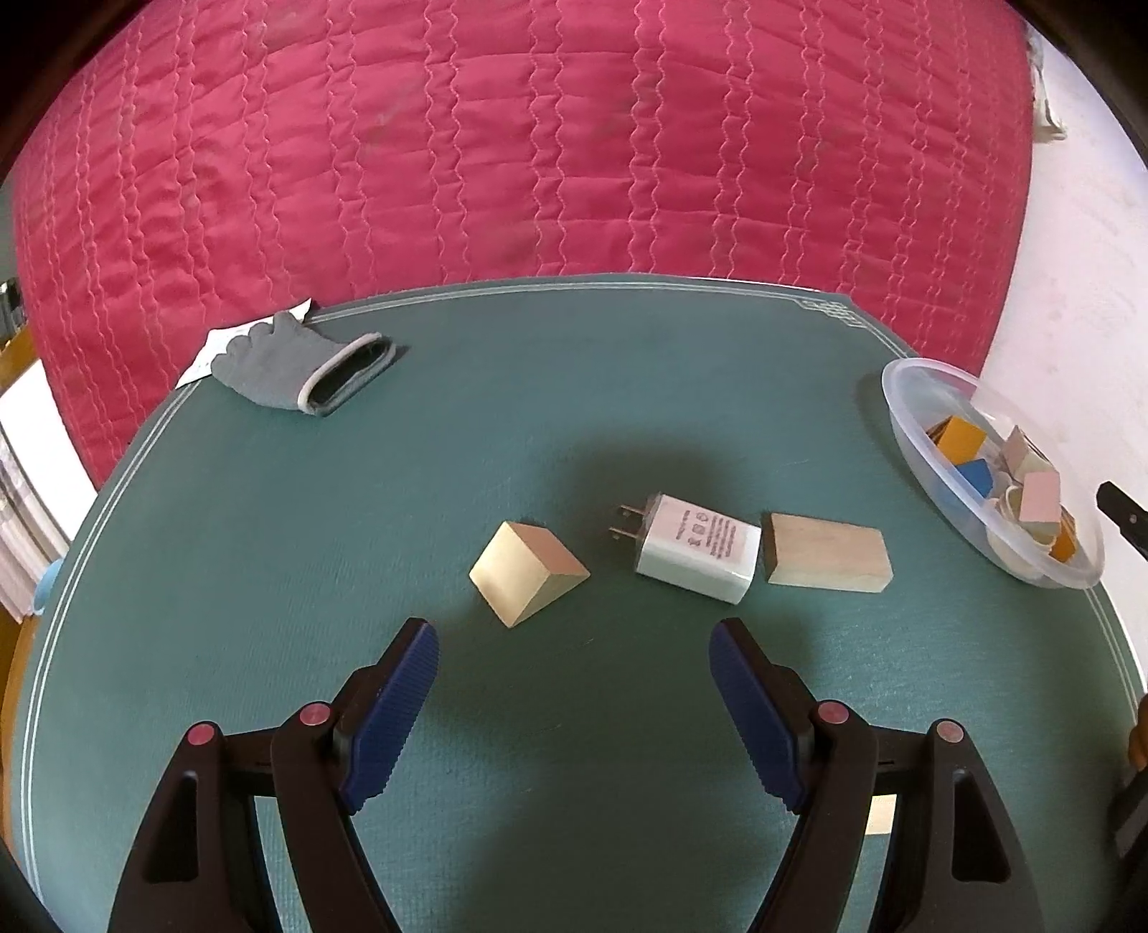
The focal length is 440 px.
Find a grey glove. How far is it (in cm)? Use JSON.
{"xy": [306, 362], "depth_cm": 26.6}
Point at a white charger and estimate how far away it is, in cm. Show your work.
Pixel: (698, 547)
Opposite edges: (639, 529), (755, 569)
Apparent size = sqrt((755 - 639)^2 + (569 - 529)^2) = 123 px
Actual size: about 4.5 cm
Distance = focal length * actual size / apparent size = 440 * 4.5 / 123 = 16.1 cm
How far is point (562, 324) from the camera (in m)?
0.329
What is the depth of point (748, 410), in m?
0.254
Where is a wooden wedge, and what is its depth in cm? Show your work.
Pixel: (527, 572)
Opposite edges: (496, 531), (549, 603)
Apparent size = sqrt((549 - 496)^2 + (603 - 531)^2) = 89 px
Actual size: about 3.4 cm
Distance = focal length * actual size / apparent size = 440 * 3.4 / 89 = 16.8 cm
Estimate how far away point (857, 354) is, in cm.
32.9
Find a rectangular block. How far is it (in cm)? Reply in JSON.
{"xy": [826, 552], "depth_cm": 16.3}
